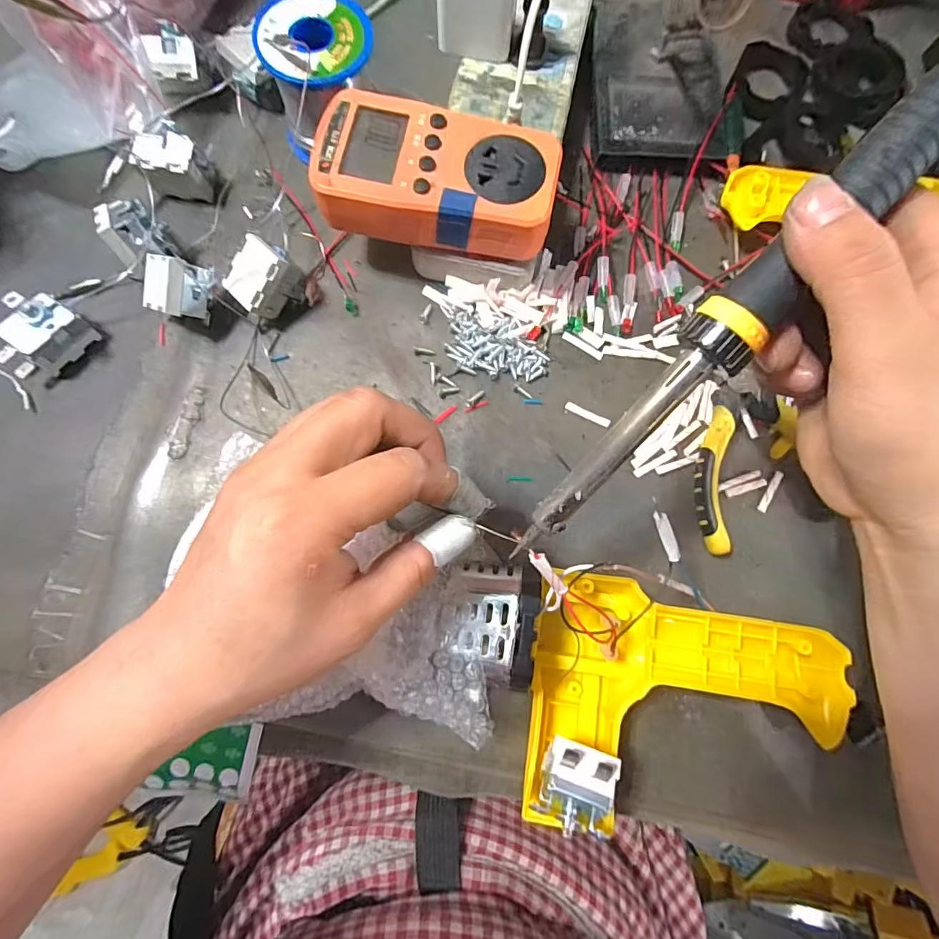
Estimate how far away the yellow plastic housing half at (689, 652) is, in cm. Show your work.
Endpoints: (530, 702), (857, 702)
True size ~ 16.6 cm
Size in the image = 857 - 530 = 327 px
Focal length ~ 470 px
Depth = focal length * true size / size in the image = 470 * 16.6 / 327 = 23.9 cm
